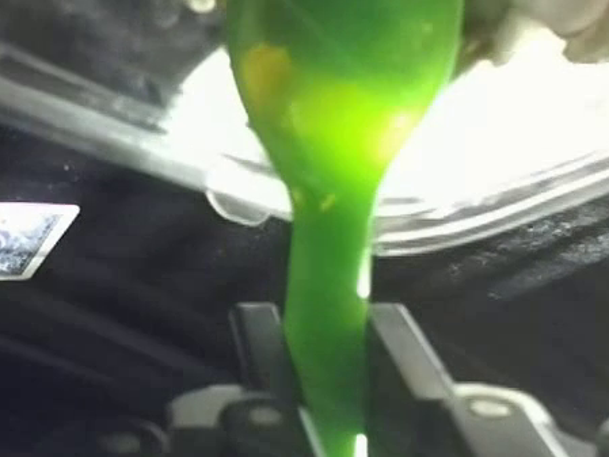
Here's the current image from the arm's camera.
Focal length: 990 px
[request] So how far away from us is pixel (179, 354) in this picture?
[reply] 50.7 cm from the camera.
[request] camera to pixel (543, 338) distance pls
[reply] 59.9 cm, roughly.
[request] Give me the range from the camera to pixel (517, 449).
[reply] It's about 12.4 cm away.
